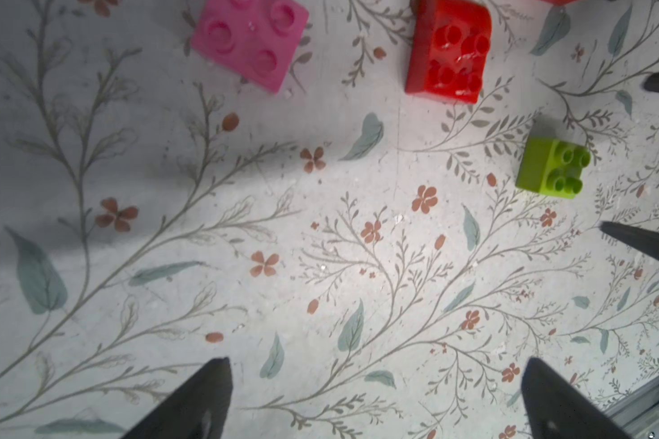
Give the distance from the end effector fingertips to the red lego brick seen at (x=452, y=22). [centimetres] About 13.7 cm.
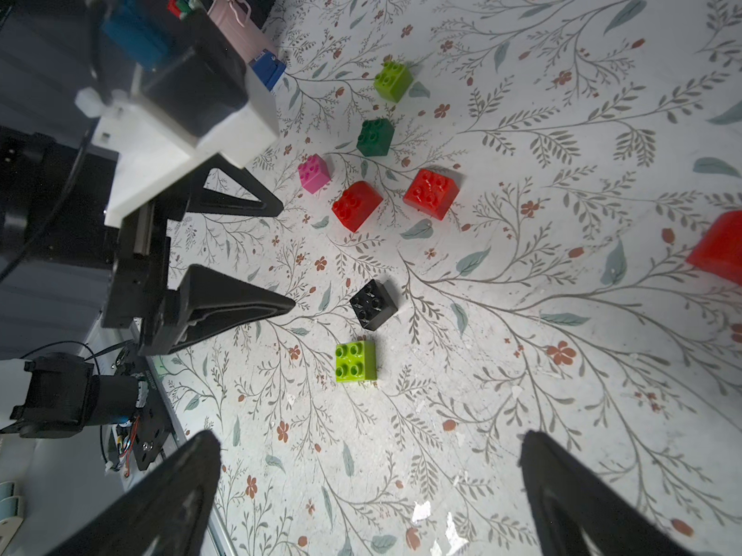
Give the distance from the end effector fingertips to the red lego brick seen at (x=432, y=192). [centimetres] About 23.2 cm.
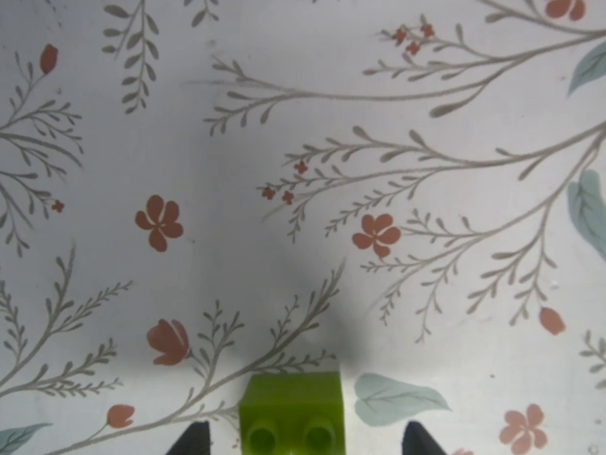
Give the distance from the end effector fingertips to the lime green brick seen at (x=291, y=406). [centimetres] About 0.8 cm.
